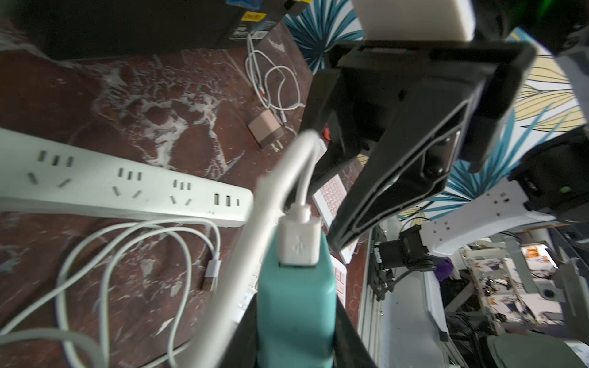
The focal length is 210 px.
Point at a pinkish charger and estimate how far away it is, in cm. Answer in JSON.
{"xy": [266, 129], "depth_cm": 32.1}
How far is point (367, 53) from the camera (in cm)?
11.6
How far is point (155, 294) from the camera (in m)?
0.179
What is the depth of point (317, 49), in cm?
65.4
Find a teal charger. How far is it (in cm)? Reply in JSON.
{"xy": [296, 302], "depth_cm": 6.3}
